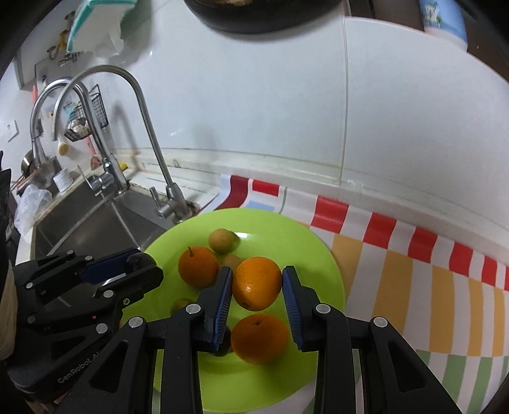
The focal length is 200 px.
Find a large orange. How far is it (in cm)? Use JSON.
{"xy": [257, 283], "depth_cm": 11.0}
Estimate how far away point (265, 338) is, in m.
0.114
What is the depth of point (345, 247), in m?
0.208
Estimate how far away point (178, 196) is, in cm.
28.0
